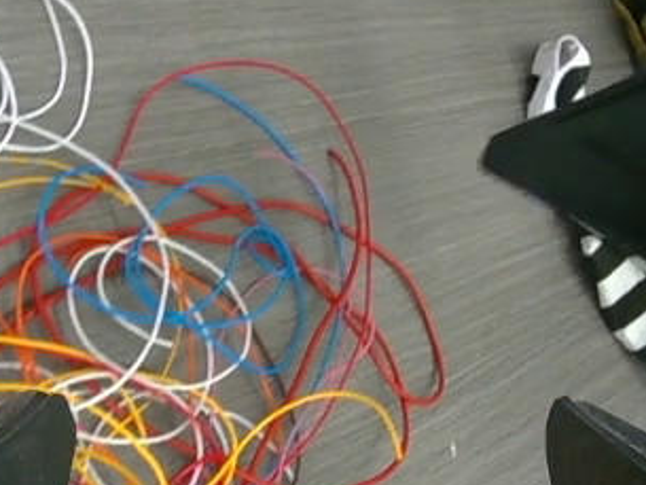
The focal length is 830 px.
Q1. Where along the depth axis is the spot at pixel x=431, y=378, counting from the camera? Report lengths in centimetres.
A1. 45cm

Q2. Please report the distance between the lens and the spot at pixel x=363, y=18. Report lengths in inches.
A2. 20in

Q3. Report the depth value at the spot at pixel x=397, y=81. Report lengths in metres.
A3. 0.50m

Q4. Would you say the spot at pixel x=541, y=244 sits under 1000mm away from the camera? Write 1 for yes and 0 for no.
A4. 1

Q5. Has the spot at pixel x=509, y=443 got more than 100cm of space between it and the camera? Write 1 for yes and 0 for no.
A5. 0

